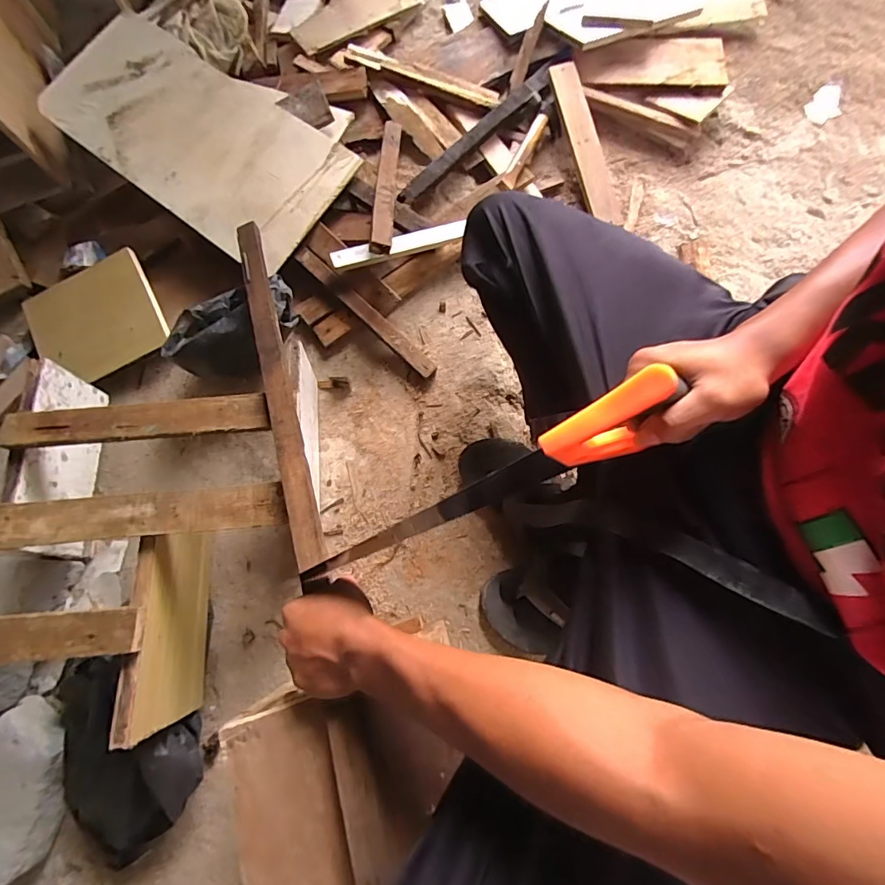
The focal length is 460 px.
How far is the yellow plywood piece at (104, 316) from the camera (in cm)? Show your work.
Edge pixels: (37, 353), (154, 292)
True size ≈ 23.2 cm
Size in the image = √((154 − 37)² + (353 − 292)²) = 132 px
Depth = focal length × true size / size in the image = 460 × 23.2 / 132 = 80.8 cm
